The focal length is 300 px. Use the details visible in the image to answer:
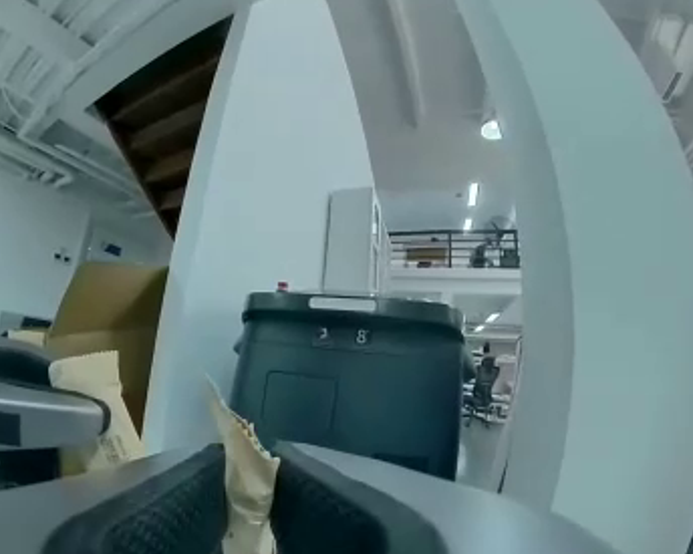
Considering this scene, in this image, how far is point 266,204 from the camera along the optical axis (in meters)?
1.147

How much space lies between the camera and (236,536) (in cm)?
8.4

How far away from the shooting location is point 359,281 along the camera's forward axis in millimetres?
1667

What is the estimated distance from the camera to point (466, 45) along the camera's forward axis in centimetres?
302.1

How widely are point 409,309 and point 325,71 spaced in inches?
77.55

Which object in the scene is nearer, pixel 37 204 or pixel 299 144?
pixel 299 144

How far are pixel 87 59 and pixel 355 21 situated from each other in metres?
2.736

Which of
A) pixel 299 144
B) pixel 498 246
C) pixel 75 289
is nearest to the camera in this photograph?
pixel 75 289

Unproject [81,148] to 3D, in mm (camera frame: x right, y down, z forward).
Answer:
(-2320, -1261, 1972)

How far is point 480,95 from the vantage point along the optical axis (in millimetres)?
3734

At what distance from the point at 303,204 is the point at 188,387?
1.038 meters

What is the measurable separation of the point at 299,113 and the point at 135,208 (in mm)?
2865

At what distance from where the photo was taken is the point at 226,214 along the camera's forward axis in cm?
90.2

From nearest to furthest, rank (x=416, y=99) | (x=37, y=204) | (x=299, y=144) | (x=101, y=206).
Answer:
(x=299, y=144) → (x=37, y=204) → (x=101, y=206) → (x=416, y=99)

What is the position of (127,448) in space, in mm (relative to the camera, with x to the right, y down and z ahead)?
(-118, 99, 126)

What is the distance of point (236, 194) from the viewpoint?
0.957m

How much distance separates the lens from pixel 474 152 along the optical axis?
4.651m

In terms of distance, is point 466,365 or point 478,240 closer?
point 466,365

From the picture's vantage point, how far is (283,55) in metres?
1.319

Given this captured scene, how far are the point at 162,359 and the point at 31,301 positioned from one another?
2832 mm

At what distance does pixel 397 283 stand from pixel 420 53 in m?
3.555

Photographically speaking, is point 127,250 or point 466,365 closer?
point 466,365

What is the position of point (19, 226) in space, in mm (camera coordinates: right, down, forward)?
(-3071, -560, 1818)
